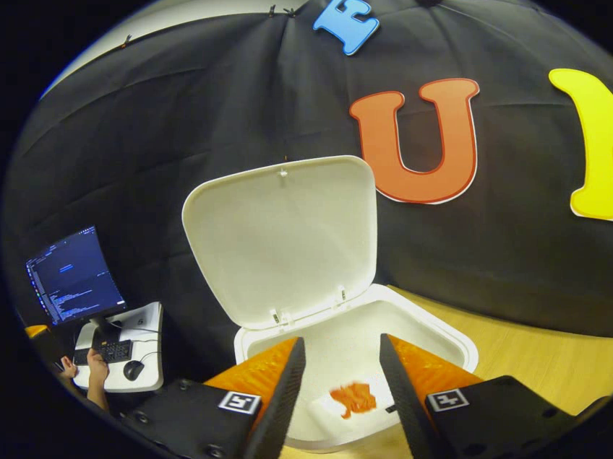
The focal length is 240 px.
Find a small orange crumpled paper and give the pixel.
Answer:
[353,399]

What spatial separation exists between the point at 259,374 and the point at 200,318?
71.8cm

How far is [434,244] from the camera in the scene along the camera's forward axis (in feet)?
1.36

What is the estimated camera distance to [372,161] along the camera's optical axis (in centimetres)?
48.0

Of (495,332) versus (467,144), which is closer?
(467,144)

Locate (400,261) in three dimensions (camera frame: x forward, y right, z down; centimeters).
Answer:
(51.3, 22.3, 8.8)

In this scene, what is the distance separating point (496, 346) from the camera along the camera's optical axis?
12.56 inches

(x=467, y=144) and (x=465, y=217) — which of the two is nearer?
(x=467, y=144)

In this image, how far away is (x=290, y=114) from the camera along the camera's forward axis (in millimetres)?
677

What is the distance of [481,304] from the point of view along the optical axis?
349 mm

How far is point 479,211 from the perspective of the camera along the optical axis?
308 mm

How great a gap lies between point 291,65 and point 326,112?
301mm

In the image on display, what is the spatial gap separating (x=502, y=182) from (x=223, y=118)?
740 mm

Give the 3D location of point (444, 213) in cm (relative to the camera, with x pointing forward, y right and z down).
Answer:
(37.3, 25.5, -3.7)

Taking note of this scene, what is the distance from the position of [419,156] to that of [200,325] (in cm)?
83.9

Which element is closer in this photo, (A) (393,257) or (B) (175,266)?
(A) (393,257)

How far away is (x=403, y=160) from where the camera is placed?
0.42m

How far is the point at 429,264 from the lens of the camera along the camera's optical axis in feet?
1.44
